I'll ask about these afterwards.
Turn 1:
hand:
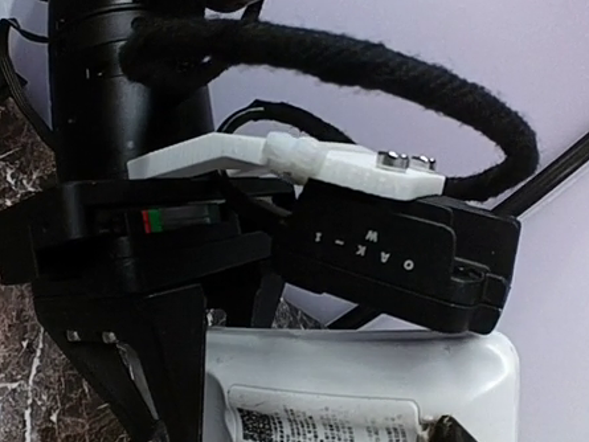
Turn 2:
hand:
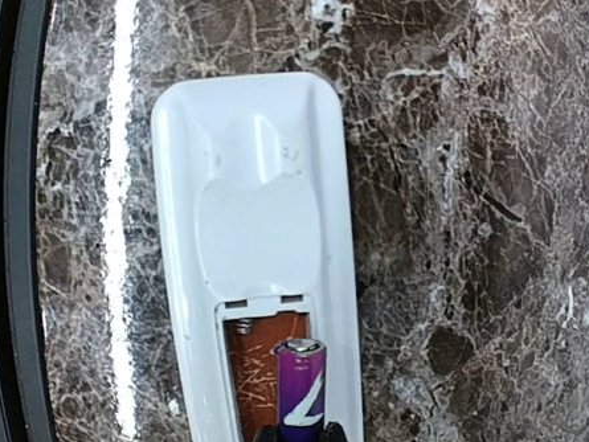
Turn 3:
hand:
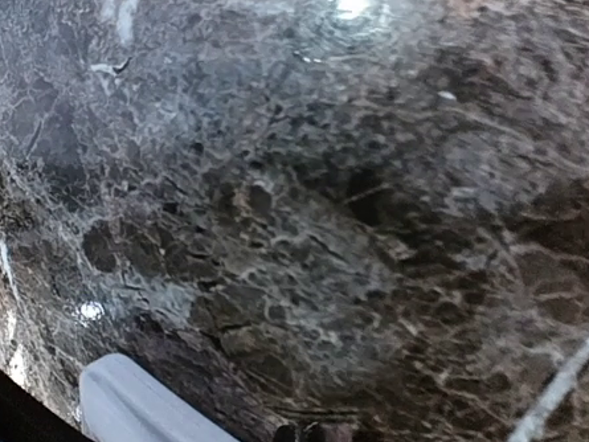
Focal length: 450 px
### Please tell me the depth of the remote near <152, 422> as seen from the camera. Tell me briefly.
Its depth is about 11.0 centimeters.

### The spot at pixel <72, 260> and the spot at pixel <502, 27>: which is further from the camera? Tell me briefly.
The spot at pixel <72, 260>, I'd say.

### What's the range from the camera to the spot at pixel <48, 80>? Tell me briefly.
The depth is 12.6 centimeters.

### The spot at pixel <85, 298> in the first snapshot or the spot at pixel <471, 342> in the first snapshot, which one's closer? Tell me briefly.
The spot at pixel <471, 342> in the first snapshot is closer.

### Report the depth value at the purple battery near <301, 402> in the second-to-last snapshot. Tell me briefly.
Maybe 8.5 centimeters.

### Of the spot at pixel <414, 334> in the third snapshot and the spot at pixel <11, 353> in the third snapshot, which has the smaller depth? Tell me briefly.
That's the spot at pixel <414, 334> in the third snapshot.

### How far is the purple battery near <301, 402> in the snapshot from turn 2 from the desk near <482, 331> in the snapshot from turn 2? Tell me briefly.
approx 8.1 centimeters

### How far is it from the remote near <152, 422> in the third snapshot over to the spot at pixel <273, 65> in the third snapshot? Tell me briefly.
My estimate is 9.4 centimeters.

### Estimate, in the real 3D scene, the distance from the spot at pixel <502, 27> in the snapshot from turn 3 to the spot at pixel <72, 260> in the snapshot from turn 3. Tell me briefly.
Roughly 13.5 centimeters in a straight line.

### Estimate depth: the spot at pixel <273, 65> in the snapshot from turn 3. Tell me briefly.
Somewhere near 8.4 centimeters.

